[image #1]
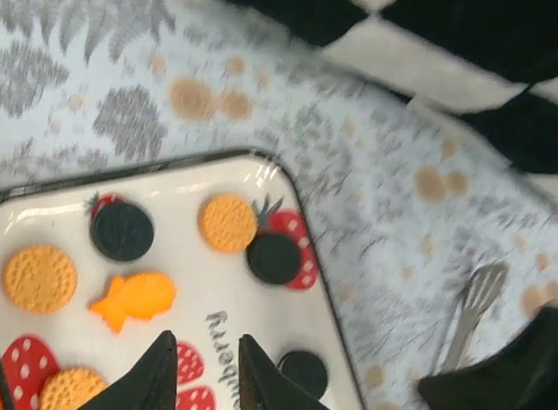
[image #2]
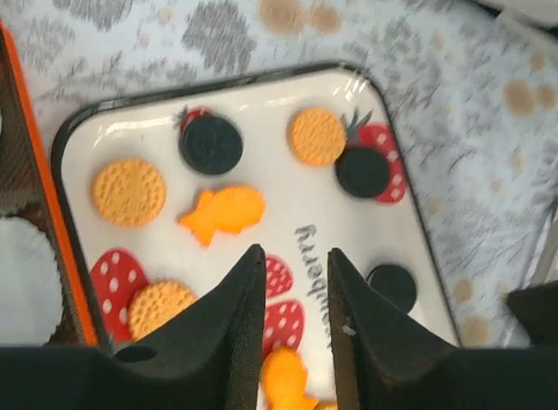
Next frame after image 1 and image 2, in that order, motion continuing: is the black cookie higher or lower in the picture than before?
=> higher
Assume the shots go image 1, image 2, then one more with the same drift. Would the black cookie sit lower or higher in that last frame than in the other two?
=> higher
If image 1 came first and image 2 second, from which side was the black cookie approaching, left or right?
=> left
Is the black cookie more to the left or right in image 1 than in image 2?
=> left
